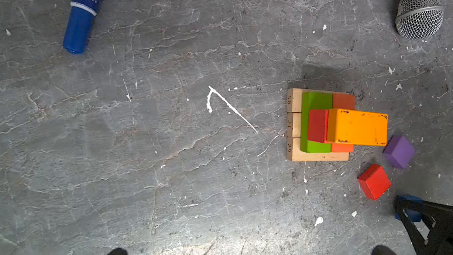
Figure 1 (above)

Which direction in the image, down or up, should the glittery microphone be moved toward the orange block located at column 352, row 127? down
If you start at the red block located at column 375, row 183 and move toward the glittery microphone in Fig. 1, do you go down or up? up
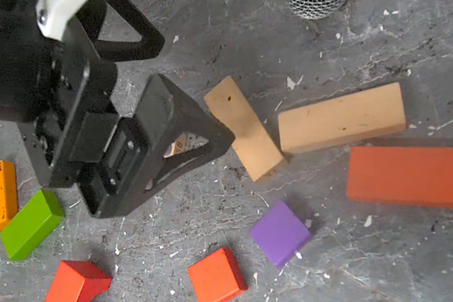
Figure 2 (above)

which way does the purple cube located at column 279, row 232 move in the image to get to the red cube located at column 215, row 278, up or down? down
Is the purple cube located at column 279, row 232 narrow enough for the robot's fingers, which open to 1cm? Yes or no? No
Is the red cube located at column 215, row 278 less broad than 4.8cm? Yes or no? Yes
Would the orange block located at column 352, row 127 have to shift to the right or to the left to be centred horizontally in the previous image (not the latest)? left
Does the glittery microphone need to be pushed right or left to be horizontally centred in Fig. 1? left
